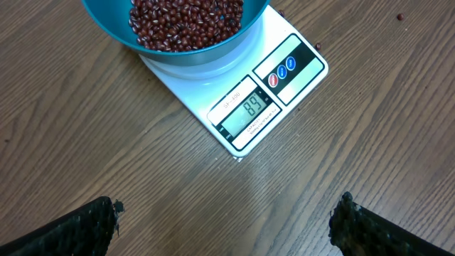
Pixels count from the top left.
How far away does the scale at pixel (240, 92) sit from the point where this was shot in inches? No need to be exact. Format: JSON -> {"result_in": 10}
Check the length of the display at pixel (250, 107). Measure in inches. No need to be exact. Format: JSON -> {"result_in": 2}
